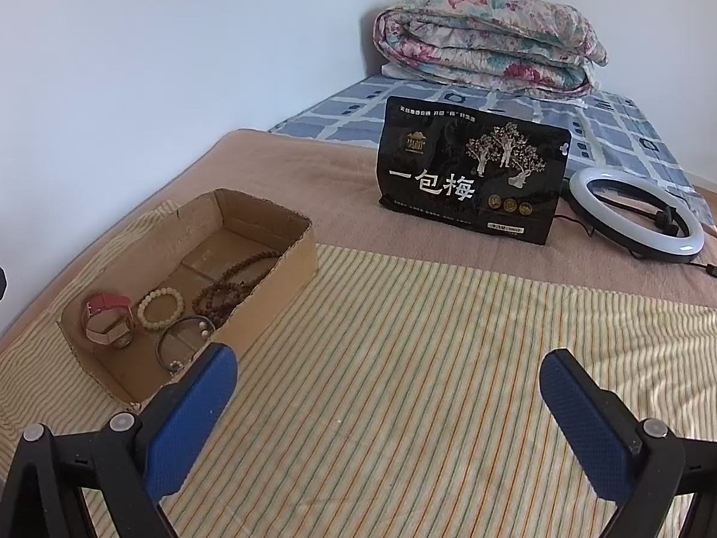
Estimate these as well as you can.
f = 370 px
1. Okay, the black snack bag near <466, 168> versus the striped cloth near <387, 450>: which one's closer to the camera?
The striped cloth.
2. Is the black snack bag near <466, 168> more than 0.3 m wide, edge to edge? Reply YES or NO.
NO
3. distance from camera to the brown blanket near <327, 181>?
56.3 cm.
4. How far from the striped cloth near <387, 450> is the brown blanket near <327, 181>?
roughly 41.4 cm
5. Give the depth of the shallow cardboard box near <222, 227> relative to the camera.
It's 44.9 cm away.
